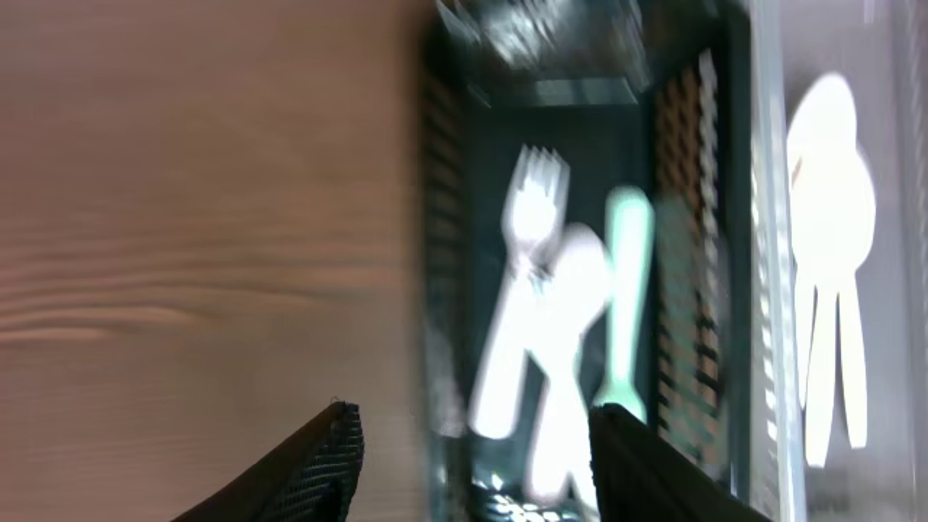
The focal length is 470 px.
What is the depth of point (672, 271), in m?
0.248
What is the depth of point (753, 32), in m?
0.180
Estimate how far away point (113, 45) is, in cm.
29.2
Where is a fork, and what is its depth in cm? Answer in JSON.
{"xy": [537, 197], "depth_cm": 27.2}
